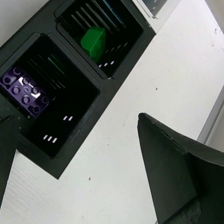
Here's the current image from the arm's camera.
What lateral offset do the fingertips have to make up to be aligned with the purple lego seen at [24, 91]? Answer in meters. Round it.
0.07 m left.
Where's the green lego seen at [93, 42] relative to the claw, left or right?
Right.
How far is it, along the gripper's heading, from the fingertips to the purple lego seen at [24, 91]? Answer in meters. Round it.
0.09 m.
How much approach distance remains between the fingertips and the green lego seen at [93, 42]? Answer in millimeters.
133 mm.
